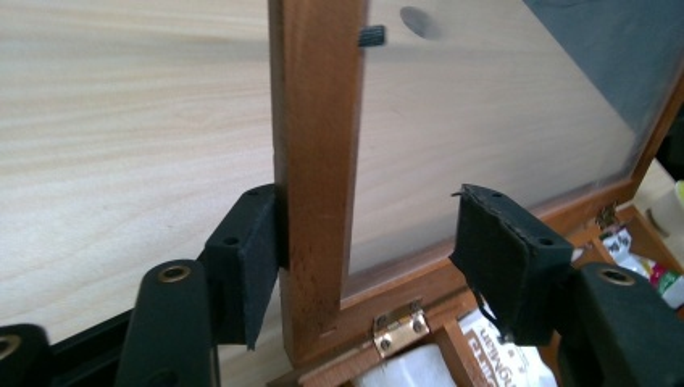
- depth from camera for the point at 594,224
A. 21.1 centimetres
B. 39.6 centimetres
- A
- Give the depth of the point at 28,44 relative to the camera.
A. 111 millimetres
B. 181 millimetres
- B
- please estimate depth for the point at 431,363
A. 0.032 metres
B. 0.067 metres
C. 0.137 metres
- C
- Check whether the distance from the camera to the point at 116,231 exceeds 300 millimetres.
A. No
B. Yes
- A
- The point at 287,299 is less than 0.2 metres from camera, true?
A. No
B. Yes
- B
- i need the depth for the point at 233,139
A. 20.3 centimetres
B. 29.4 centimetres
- A
